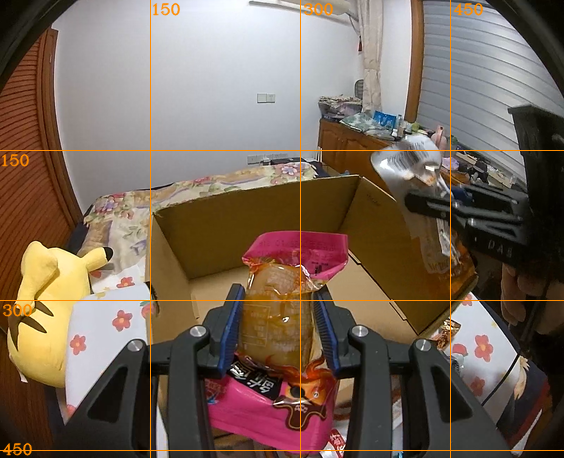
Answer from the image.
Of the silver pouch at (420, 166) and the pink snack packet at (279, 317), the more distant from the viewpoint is the silver pouch.
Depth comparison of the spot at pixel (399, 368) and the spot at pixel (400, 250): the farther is the spot at pixel (400, 250).
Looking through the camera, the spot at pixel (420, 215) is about 16.2 cm away.
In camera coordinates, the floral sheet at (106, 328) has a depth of 21.1 cm.
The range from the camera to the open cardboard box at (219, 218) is 26.3 cm.
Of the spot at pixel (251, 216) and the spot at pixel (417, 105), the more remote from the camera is the spot at pixel (417, 105).
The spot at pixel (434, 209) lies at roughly 14.0 cm from the camera.
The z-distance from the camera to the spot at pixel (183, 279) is 26.5 cm.
